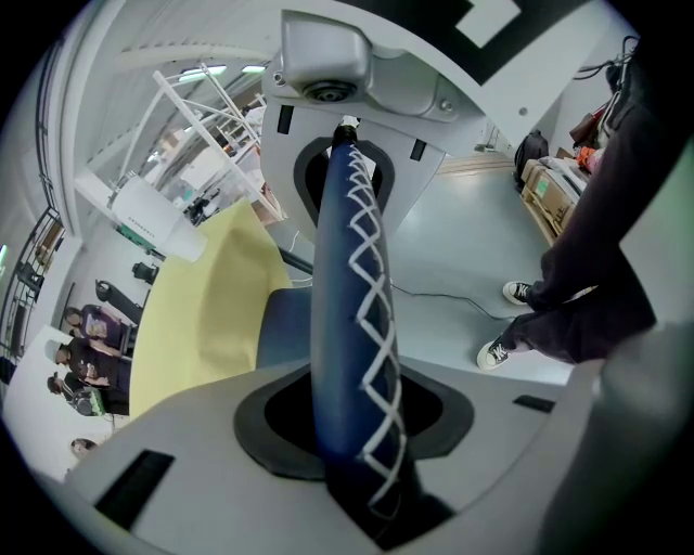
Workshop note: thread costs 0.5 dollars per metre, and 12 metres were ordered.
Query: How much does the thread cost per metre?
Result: The thread costs 0.5 dollars per metre.
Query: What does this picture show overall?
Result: A fisheye view past grey robot gripper parts shows a long item with criss-cross lacing in a large indoor workspace, with several people around.
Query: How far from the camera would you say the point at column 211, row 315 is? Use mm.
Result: 236 millimetres
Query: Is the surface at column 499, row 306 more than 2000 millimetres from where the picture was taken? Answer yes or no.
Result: No
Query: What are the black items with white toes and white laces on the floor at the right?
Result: They are a pair of shoes.
